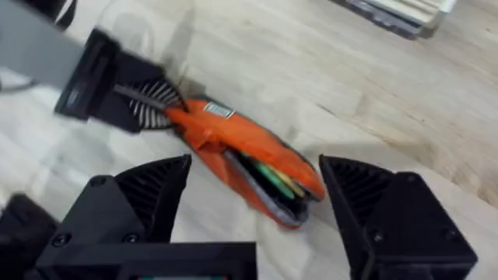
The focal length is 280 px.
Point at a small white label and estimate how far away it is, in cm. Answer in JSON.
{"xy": [213, 108], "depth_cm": 37.6}
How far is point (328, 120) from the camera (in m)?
0.40
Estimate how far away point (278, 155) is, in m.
0.32
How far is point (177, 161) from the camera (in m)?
0.17
